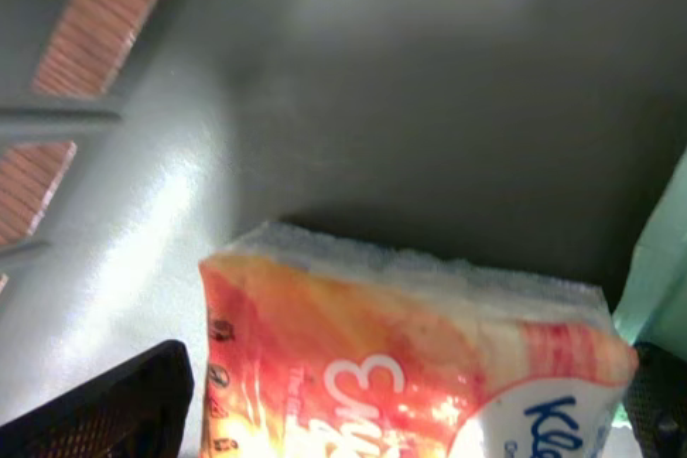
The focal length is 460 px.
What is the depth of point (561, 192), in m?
0.09
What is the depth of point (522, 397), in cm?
7.1
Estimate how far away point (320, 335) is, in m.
0.07
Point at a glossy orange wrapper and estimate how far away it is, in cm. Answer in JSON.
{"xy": [393, 354], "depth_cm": 7.3}
